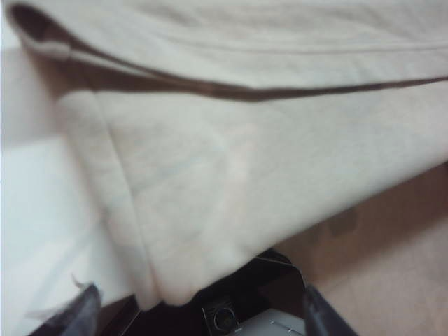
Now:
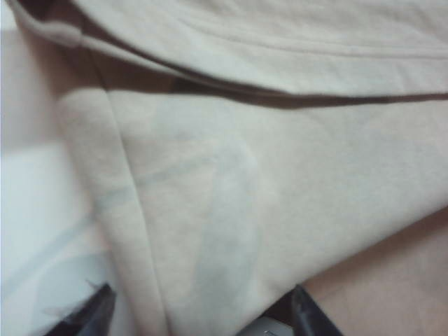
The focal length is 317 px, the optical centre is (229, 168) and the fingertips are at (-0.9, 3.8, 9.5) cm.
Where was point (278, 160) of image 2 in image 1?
[245, 145]
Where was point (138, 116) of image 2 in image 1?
[121, 111]
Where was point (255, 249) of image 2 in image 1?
[228, 219]
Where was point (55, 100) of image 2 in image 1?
[54, 102]
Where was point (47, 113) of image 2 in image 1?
[47, 112]
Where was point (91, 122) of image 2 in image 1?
[83, 118]
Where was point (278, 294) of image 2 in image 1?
[250, 255]
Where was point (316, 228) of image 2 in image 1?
[282, 201]
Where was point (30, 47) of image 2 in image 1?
[32, 62]
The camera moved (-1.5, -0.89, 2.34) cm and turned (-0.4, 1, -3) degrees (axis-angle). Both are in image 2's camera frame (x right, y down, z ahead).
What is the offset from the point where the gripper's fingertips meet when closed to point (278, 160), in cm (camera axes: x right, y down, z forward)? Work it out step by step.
Match in image 1: (245, 145)
Lens distortion: small
Without the rotation = (245, 145) rotated by (0.4, -1, 3) degrees = (241, 144)
Disparity in x = 241 - 278 = -37 px
Pixels from centre = 241 - 229 = 12 px
Depth = (focal length * move right - pixels from centre * move ahead) / disparity = (317 * (-1.5) - 12 * 2.34) / (-37) = (-475.5 - 28.08) / (-37) = -503.58 / (-37) = 13.6 cm
Right of the camera = (x - centre x) * depth / focal length = (278 - 229) * 13.6 / 317 = 2.1 cm
Down from the camera = (y - centre y) * depth / focal length = (160 - 168) * 13.6 / 317 = -0.3 cm
Offset = (right, down, depth) - fingertips = (2.1, -0.3, 13.6) - (-0.9, 3.8, 9.5) = (3.0, -4.1, 4.1) cm
If I closed now, would that point be between the fingertips? no
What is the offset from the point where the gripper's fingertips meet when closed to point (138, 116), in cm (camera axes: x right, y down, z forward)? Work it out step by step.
Match in image 1: (121, 111)
Lens distortion: small
Without the rotation = (121, 111) rotated by (0.4, -1, 3) degrees = (118, 103)
Disparity in x = 118 - 138 = -20 px
Pixels from centre = 118 - 229 = -111 px
Depth = (focal length * move right - pixels from centre * move ahead) / disparity = (317 * (-1.5) - (-111) * 2.34) / (-20) = (-475.5 - (-259.74)) / (-20) = -215.76 / (-20) = 10.8 cm
Right of the camera = (x - centre x) * depth / focal length = (138 - 229) * 10.8 / 317 = -3.1 cm
Down from the camera = (y - centre y) * depth / focal length = (116 - 168) * 10.8 / 317 = -1.8 cm
Offset = (right, down, depth) - fingertips = (-3.1, -1.8, 10.8) - (-0.9, 3.8, 9.5) = (-2.2, -5.6, 1.3) cm
If I closed now, would that point be between the fingertips? no
